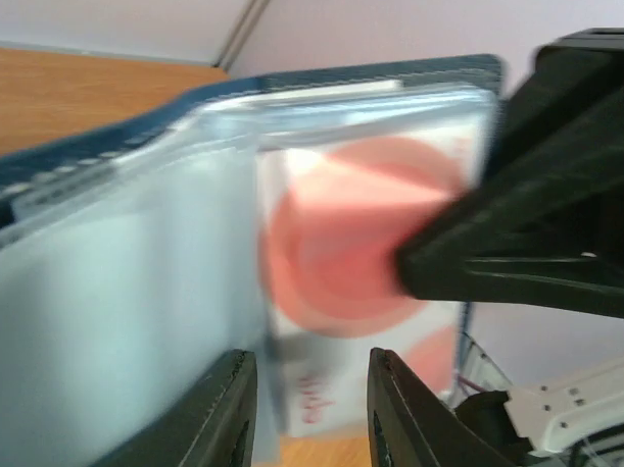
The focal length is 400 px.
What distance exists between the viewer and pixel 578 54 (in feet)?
0.372

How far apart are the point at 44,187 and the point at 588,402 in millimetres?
460

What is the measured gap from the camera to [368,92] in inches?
3.43

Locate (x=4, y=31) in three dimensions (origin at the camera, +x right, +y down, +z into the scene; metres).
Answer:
(-0.399, -0.263, 0.511)

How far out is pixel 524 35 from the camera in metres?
0.583

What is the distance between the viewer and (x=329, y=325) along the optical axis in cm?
10.4

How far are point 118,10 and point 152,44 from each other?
0.097 meters

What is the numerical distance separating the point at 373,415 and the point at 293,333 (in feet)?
0.089

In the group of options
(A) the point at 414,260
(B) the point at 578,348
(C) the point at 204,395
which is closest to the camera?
(C) the point at 204,395

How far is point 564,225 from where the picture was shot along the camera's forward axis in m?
0.124

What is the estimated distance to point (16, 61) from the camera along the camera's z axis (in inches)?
19.73

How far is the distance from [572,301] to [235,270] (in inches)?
3.47

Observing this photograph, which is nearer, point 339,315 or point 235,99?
point 235,99

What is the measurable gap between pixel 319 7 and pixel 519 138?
72.6cm

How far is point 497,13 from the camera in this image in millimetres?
592

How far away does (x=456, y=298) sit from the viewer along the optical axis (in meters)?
0.106

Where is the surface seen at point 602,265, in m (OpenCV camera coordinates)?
(0.080, 0.009, 0.110)

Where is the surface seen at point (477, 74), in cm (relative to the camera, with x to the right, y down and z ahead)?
(3.8, -3.7, 9.2)

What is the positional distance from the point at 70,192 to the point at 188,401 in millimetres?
40

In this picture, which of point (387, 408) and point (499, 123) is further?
point (499, 123)

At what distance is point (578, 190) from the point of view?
9.0 centimetres

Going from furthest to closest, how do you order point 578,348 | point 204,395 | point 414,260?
point 578,348 → point 414,260 → point 204,395

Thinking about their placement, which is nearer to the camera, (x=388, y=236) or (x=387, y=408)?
(x=387, y=408)
